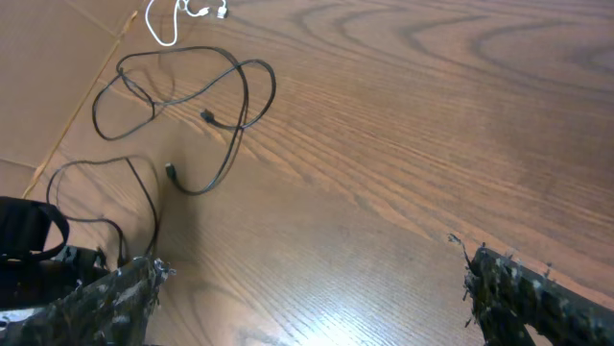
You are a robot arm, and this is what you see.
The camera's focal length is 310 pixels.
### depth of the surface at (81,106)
0.776m

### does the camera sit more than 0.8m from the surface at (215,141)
nope

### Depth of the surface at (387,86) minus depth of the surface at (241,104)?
-0.111m

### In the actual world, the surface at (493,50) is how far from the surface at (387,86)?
0.130m

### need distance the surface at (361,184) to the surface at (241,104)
0.260m

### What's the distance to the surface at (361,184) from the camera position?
0.393m

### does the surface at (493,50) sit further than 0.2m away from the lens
yep

